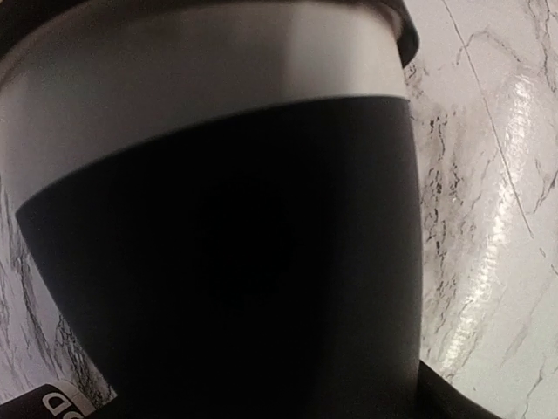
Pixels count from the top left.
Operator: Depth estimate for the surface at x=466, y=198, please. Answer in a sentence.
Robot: In this image, the depth of the surface at x=466, y=198 is roughly 0.09 m.
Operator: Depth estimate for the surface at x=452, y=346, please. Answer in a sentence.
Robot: In this image, the depth of the surface at x=452, y=346 is roughly 0.09 m.
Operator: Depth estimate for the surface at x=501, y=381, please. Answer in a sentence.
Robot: In this image, the depth of the surface at x=501, y=381 is roughly 0.09 m.
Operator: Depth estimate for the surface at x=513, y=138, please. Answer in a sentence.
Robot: In this image, the depth of the surface at x=513, y=138 is roughly 0.08 m.
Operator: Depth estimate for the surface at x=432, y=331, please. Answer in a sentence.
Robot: In this image, the depth of the surface at x=432, y=331 is roughly 0.09 m.
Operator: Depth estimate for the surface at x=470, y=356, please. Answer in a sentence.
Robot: In this image, the depth of the surface at x=470, y=356 is roughly 0.09 m.
